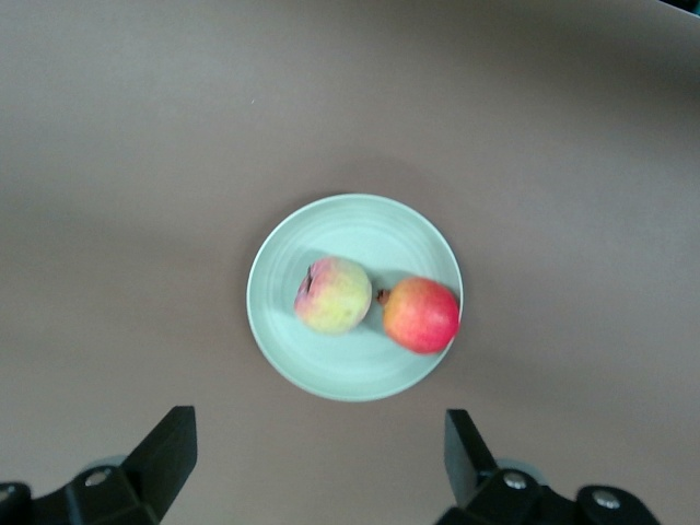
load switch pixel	No load switch in this image
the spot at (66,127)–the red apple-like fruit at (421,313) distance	41 centimeters
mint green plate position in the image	(350,372)
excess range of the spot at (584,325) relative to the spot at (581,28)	7 centimeters
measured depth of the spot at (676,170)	44 centimeters
